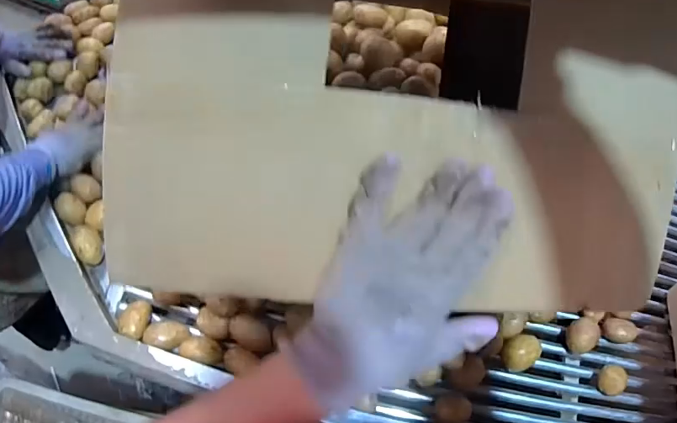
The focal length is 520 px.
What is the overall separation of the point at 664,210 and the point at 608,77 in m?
0.114

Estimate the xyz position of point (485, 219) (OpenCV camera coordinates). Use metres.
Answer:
(0.095, 0.005, 0.326)

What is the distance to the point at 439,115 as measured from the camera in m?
0.333

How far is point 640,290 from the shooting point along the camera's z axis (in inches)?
14.12

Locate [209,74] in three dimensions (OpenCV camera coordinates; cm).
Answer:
(-8.2, -8.5, 30.9)

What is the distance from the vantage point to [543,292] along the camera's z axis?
352 millimetres

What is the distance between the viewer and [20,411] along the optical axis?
769 mm

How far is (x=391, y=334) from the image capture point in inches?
12.03

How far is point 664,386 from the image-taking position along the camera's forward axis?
65.2 cm

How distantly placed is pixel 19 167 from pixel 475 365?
2.153 feet

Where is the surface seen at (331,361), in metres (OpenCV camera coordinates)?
(-0.005, 0.090, 0.302)

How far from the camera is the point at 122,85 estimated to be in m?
0.308

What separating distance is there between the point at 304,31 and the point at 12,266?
0.695 metres

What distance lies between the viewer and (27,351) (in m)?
1.251

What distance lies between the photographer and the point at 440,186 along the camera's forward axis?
0.317 meters
